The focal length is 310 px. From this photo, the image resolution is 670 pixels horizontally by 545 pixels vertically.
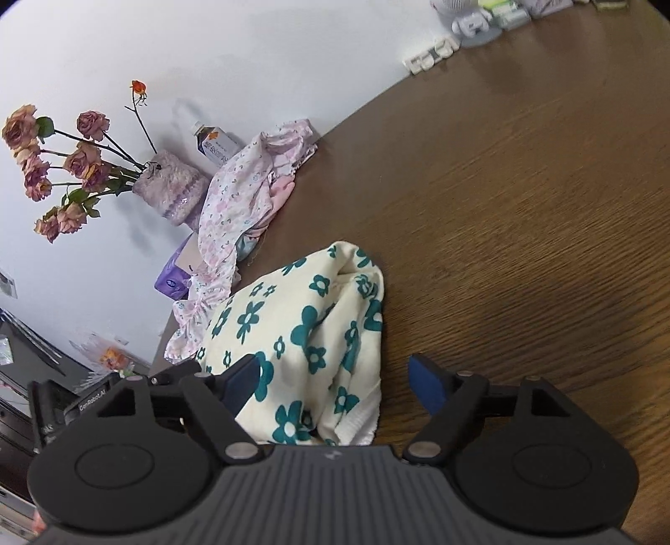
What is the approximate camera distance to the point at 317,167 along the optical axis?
483 millimetres

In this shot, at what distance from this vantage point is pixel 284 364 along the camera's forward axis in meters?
0.16

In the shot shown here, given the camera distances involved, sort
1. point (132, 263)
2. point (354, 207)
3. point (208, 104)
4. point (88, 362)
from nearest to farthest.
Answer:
point (354, 207), point (208, 104), point (132, 263), point (88, 362)

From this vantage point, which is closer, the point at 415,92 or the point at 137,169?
the point at 415,92

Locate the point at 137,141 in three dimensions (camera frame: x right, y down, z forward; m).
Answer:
(-0.486, -0.352, 0.600)

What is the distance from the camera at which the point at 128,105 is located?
52.2cm

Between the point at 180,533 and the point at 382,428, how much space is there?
0.15m

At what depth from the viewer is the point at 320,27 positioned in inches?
16.58

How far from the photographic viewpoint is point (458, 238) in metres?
0.20

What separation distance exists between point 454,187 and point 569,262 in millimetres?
122

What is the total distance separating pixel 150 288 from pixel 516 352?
122.1 cm

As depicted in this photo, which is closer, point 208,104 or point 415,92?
point 415,92

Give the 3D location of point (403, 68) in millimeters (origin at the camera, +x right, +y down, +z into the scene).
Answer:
(127, -397, 469)

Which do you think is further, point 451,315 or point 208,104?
point 208,104

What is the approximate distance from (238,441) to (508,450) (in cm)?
5.7

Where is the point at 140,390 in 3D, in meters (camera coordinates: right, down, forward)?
(-0.053, 0.029, 0.070)

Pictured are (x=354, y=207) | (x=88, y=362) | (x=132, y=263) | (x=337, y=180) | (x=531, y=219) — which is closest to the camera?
(x=531, y=219)

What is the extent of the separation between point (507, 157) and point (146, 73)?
2.299 feet

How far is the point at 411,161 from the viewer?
29.9 centimetres

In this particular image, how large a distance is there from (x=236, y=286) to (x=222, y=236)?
9.5 centimetres

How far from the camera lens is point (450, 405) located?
2.91 inches

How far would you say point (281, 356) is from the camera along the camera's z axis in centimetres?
16.2

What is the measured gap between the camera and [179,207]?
607 mm
